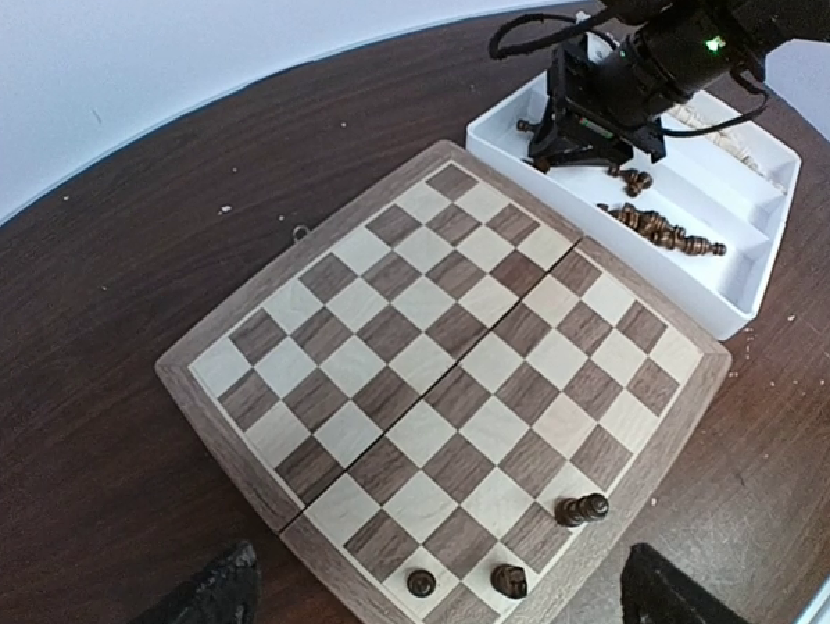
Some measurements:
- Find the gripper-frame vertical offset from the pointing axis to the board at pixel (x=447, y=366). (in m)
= down by 0.048
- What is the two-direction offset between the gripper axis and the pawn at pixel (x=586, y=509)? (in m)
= right by 0.070, down by 0.076
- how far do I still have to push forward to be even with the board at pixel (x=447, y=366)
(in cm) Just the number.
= 18.5
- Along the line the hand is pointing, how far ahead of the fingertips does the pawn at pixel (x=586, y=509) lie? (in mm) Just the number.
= 91
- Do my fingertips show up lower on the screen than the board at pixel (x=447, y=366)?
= yes
